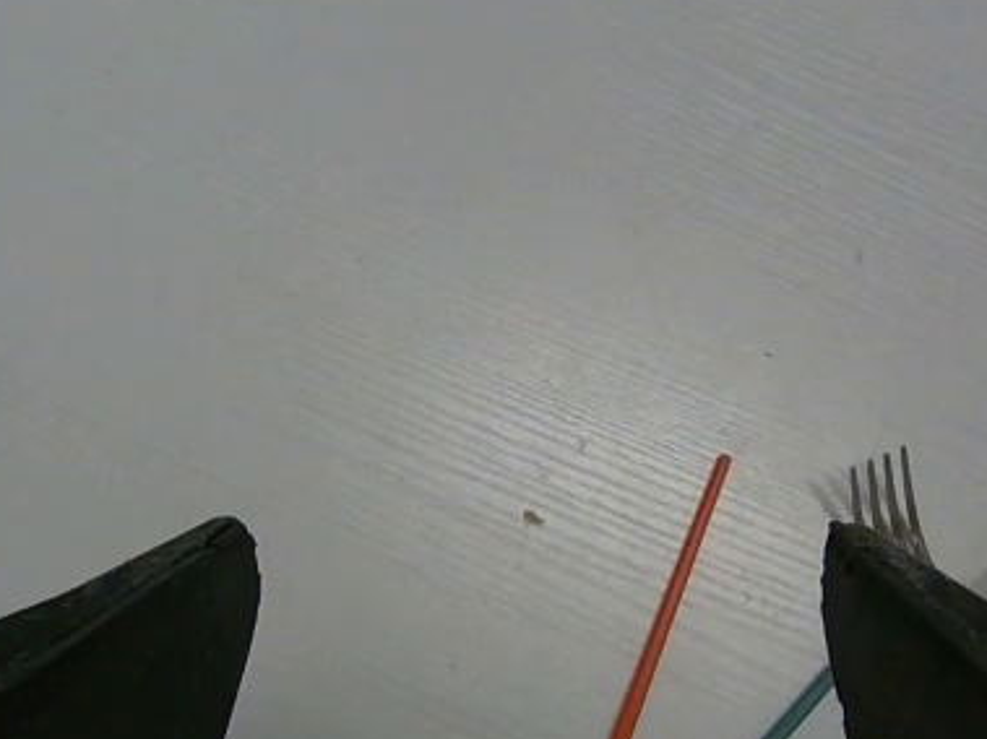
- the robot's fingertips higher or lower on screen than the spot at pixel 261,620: Higher
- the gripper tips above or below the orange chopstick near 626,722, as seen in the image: Above
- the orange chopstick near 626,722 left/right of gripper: Right
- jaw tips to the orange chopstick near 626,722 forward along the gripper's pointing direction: 5.5 cm
